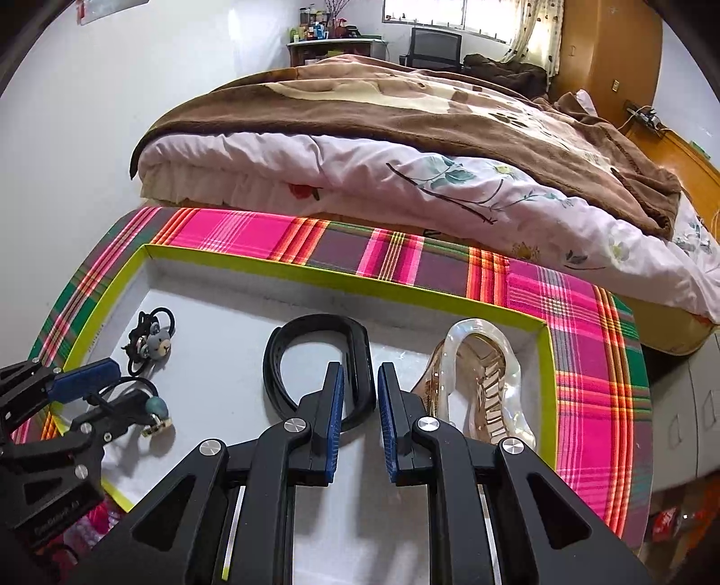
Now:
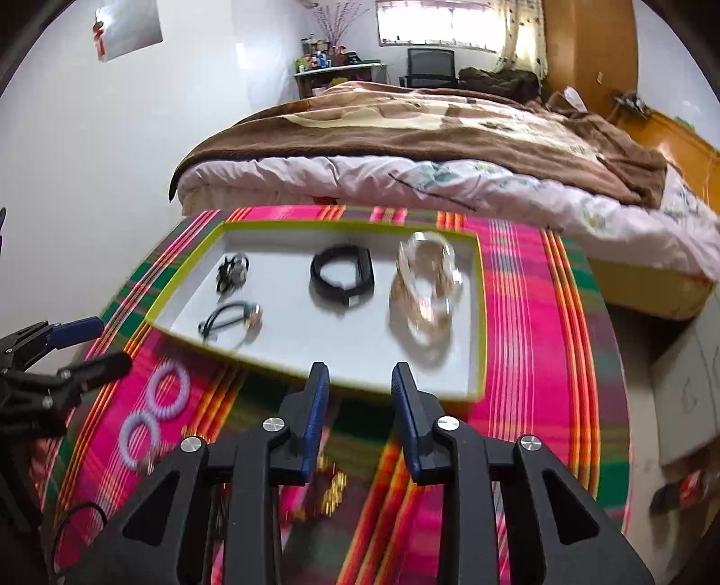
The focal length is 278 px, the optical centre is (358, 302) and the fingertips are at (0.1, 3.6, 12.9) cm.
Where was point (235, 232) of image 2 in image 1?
[162, 261]
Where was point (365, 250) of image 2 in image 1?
[360, 329]
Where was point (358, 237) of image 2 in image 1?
[348, 298]
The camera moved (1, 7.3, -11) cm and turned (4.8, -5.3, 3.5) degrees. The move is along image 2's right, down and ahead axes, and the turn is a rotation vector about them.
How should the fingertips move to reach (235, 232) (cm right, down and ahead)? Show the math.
Match in image 1: (162, 261)
Lens distortion: large, but it has little effect on this depth
Corrected for the turn = (162, 261) rotated by (-4.8, 5.3, -3.5) degrees = (198, 297)
Disparity in y = 297 - 232 = 65 px
Pixels from centre = 297 - 302 = -5 px
Depth = (focal length * move down - pixels from centre * move ahead) / disparity = (278 * 7.3 - (-5) * (-11)) / 65 = (2029.4 - 55) / 65 = 1974.4 / 65 = 30.4 cm
Right of the camera ~ -14.9 cm
Down from the camera ~ -8.4 cm
Offset = (right, down, depth) - fingertips = (-14.9, -8.4, 30.4) - (0.1, 3.6, 12.9) = (-15.0, -12.0, 17.5) cm
Between the fingers? no
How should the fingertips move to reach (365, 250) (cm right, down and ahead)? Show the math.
Match in image 1: (360, 329)
Lens distortion: small
Corrected for the turn = (360, 329) rotated by (-4.8, 5.3, -3.5) degrees = (388, 352)
Disparity in y = 352 - 250 = 102 px
Pixels from centre = 352 - 302 = 50 px
Depth = (focal length * move down - pixels from centre * move ahead) / disparity = (278 * 7.3 - 50 * (-11)) / 102 = (2029.4 - (-550)) / 102 = 2579.4 / 102 = 25.3 cm
Right of the camera = (x - centre x) * depth / focal length = (365 - 358) * 25.3 / 278 = 0.6 cm
Down from the camera = (y - centre y) * depth / focal length = (250 - 302) * 25.3 / 278 = -4.7 cm
Offset = (right, down, depth) - fingertips = (0.6, -4.7, 25.3) - (0.1, 3.6, 12.9) = (0.5, -8.3, 12.4) cm
Between the fingers? no
